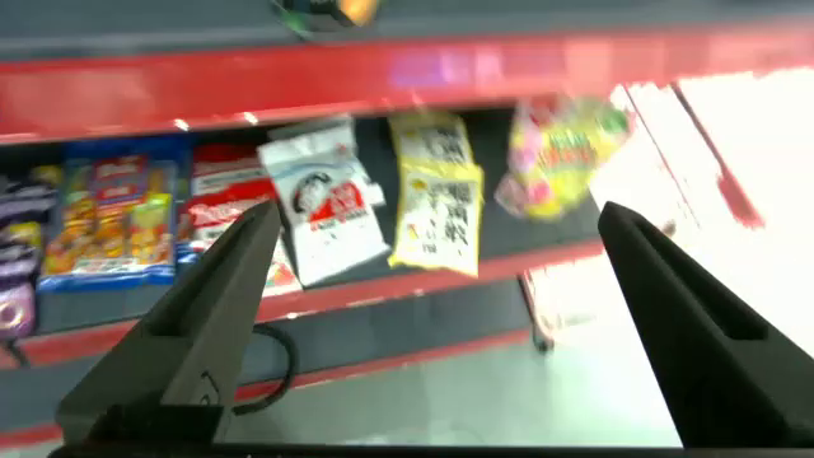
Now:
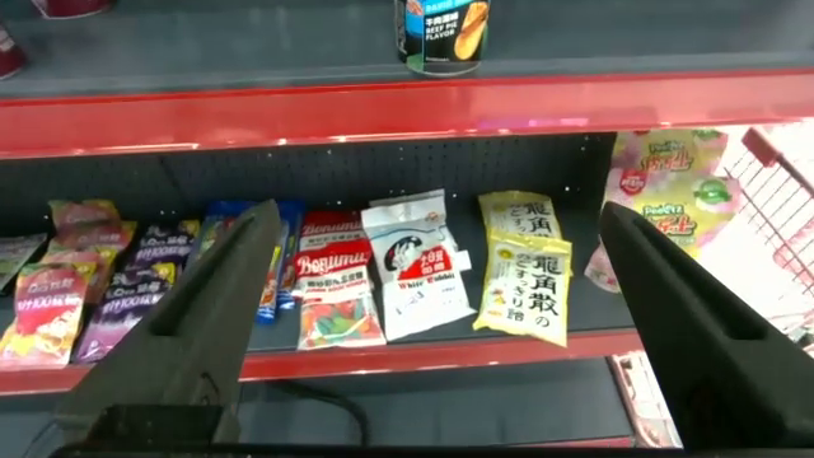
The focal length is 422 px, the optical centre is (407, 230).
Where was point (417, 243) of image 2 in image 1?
[325, 180]
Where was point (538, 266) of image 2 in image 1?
[450, 194]
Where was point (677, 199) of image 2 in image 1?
[581, 128]
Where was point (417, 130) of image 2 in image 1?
[305, 107]
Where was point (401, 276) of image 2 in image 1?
[311, 218]
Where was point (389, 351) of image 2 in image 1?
[308, 295]
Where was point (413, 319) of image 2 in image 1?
[327, 262]
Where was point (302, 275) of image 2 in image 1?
[199, 225]
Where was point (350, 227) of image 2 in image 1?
[248, 163]
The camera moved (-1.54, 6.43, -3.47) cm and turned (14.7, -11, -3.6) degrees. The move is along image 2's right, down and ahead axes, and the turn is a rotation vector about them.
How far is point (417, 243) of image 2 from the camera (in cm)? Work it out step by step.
In image 1: (325, 180)
Lens distortion: small
Corrected for the turn = (325, 180) rotated by (-14.7, 11, 3.6) degrees = (407, 287)
Shift in y = 287 - 243 = 44 px
Pixels from centre = 287 - 230 = 57 px
Depth = (focal length × move down - pixels from centre × move ahead) / shift = (422 × 6.43 - 57 × (-3.47)) / 44 = (2713.46 - (-197.79)) / 44 = 2911.25 / 44 = 66.2 cm
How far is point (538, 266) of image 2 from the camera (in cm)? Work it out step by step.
In image 1: (450, 194)
Lens distortion: small
Corrected for the turn = (450, 194) rotated by (-14.7, 11, 3.6) degrees = (535, 310)
Shift in y = 310 - 266 = 44 px
Pixels from centre = 310 - 230 = 80 px
Depth = (focal length × move down - pixels from centre × move ahead) / shift = (422 × 6.43 - 80 × (-3.47)) / 44 = (2713.46 - (-277.6)) / 44 = 2991.06 / 44 = 68.0 cm
